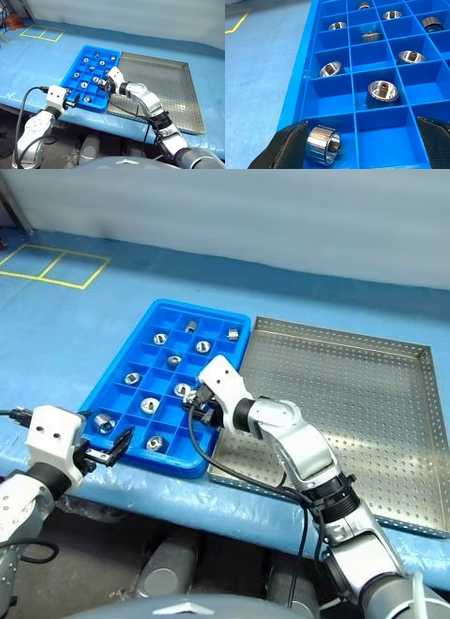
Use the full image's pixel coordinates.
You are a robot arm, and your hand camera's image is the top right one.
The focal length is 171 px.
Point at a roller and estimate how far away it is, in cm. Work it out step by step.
Location: (322, 144)
Edges: (318, 162), (327, 127)
Span in pixels = sqrt((327 - 318)^2 + (162 - 127)^2) = 36 px
True span: about 3.3 cm
Distance = focal length * true span / span in pixels = 171 * 3.3 / 36 = 15.7 cm
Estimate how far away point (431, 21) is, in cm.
24.2
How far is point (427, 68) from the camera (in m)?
0.195
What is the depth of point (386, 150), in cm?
16.9
